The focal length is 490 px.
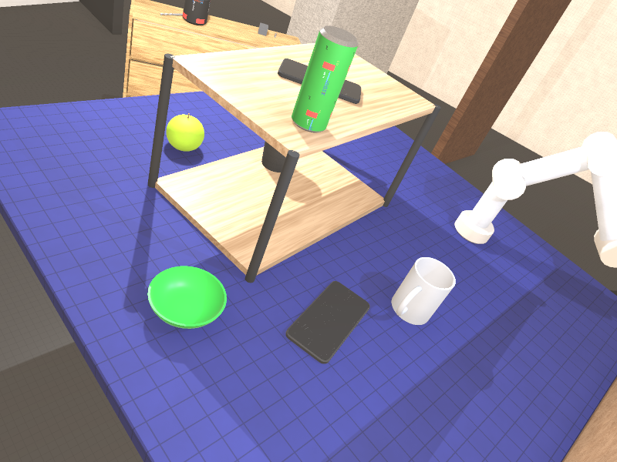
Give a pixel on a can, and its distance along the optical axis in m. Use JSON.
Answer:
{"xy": [324, 78], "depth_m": 0.630}

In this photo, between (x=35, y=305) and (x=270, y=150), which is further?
(x=35, y=305)

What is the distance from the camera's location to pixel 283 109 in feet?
2.330

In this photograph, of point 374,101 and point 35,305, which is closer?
point 374,101

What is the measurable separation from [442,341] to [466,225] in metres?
0.333

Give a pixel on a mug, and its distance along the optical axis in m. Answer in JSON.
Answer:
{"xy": [423, 291], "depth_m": 0.776}

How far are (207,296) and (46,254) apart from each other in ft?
0.771

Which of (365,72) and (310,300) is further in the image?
(365,72)

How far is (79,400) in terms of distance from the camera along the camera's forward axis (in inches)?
49.03

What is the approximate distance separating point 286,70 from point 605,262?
2.432ft

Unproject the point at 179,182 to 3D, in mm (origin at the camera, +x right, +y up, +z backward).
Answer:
(-236, 89, -885)

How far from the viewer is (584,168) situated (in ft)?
3.037

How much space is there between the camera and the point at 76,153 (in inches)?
34.43

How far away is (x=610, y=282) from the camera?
251.4 cm

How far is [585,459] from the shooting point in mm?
635

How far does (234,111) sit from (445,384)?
1.693ft

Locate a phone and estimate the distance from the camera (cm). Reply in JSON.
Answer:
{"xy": [328, 322], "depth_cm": 75.4}

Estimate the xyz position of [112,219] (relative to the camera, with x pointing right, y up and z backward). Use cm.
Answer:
(-31.6, 1.9, -78.4)

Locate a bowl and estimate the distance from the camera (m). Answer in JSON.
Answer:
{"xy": [187, 296], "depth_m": 0.711}

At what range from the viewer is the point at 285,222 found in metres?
0.895

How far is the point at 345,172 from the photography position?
1095 millimetres
